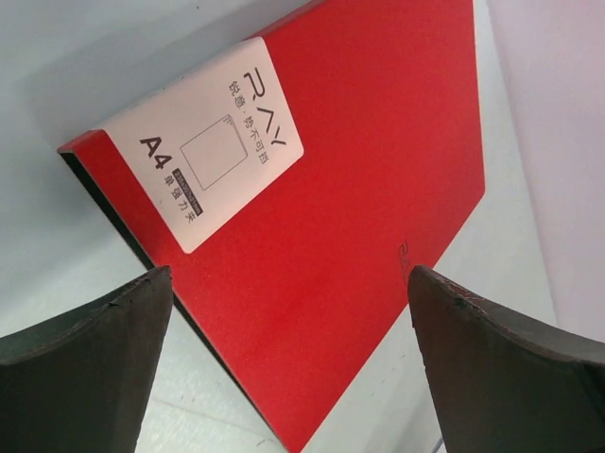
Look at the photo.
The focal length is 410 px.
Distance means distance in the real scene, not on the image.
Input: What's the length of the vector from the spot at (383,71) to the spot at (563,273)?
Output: 506 millimeters
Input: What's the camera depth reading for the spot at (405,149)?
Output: 279 millimeters
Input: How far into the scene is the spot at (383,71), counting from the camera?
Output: 242 millimeters
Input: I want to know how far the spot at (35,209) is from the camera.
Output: 143 millimeters
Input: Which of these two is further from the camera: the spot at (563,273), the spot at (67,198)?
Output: The spot at (563,273)
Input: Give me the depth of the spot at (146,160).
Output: 146 millimeters
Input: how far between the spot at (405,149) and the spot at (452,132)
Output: 72 millimeters
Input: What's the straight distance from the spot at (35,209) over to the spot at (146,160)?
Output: 43 millimeters
